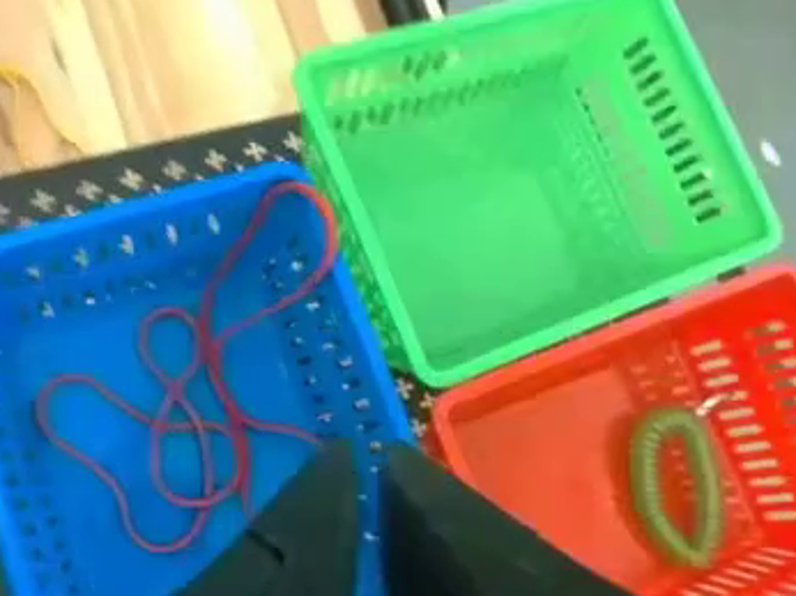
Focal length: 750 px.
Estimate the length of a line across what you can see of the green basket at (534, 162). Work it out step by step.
Actual size ≈ 11.2 cm
Edges: (469, 15), (597, 325)
Size in the image = √((597 - 469)² + (325 - 15)²) = 335 px
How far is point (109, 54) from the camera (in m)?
0.426
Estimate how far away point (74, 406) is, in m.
0.248
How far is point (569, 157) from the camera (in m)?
0.316
